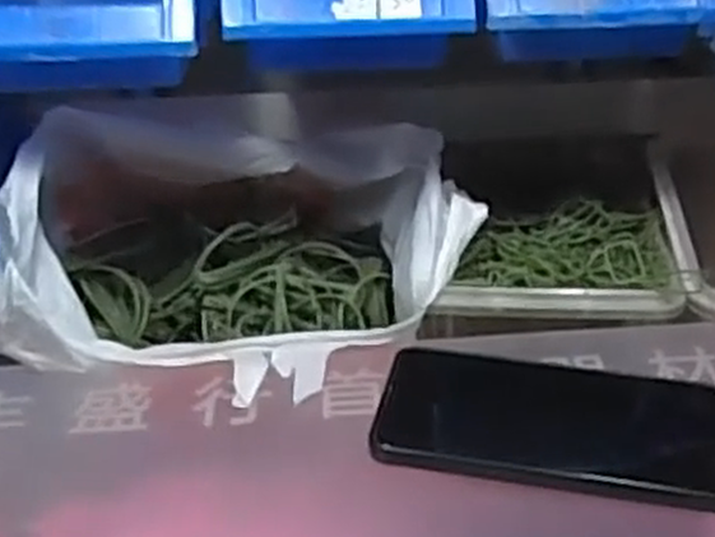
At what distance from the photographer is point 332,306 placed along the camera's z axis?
602 mm

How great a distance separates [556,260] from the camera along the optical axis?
0.565m

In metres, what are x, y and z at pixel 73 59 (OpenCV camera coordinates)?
(-0.135, -0.100, 0.470)

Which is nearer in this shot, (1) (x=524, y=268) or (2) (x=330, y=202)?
(1) (x=524, y=268)

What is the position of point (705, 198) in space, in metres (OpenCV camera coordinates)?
(0.256, -0.051, 0.707)

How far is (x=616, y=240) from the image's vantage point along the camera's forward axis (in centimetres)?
58.7

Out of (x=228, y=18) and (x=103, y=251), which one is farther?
(x=103, y=251)

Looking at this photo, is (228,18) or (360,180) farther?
(360,180)

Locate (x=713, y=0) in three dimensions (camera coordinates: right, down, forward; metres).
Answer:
(0.175, -0.132, 0.470)

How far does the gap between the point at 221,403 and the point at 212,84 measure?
0.361 metres

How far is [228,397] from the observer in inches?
19.15

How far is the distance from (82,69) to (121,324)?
181 mm

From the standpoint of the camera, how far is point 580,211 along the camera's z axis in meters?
0.595

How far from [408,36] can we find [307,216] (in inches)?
8.69

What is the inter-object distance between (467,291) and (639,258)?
0.111 metres

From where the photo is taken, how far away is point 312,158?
614 mm

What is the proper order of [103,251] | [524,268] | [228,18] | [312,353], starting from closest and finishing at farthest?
[228,18]
[312,353]
[524,268]
[103,251]

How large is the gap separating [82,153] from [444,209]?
22.9cm

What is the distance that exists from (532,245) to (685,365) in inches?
4.79

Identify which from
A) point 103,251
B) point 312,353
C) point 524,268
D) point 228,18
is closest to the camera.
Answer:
point 228,18

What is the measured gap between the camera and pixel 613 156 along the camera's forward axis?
0.688 m

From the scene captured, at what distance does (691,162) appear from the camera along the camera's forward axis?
2.285ft

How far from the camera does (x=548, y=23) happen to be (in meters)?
0.465
